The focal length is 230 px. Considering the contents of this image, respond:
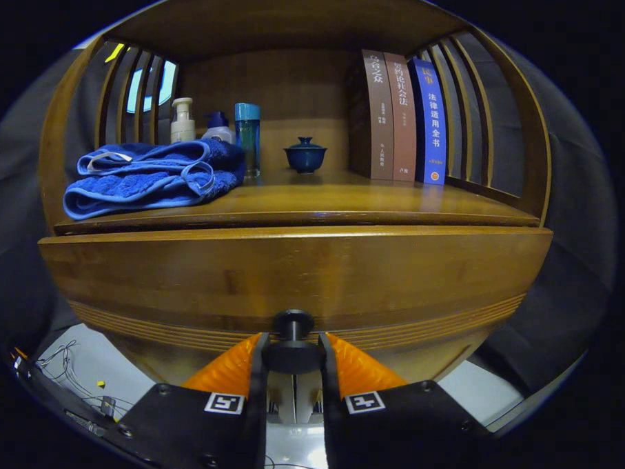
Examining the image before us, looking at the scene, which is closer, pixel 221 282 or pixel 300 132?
pixel 221 282

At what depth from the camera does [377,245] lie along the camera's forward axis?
124mm

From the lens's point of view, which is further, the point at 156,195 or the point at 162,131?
the point at 162,131

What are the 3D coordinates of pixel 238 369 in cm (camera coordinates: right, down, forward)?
(-3.4, 7.4, 8.5)

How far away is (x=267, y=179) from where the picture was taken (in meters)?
0.29

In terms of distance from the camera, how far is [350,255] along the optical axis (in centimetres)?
12.5

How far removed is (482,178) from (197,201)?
350mm

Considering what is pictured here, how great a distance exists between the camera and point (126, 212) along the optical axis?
0.14m

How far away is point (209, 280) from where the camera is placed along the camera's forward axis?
4.91 inches

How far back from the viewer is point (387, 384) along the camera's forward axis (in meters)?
0.07

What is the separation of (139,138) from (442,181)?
1.666 feet

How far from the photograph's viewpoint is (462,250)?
0.13 metres

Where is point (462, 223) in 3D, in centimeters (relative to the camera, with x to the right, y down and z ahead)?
(11.2, -1.1, 14.2)

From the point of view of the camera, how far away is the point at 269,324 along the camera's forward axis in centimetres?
14.1

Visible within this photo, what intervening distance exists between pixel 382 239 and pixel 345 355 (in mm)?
75

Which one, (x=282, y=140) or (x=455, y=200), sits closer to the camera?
(x=455, y=200)

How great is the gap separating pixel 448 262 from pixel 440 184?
0.771ft
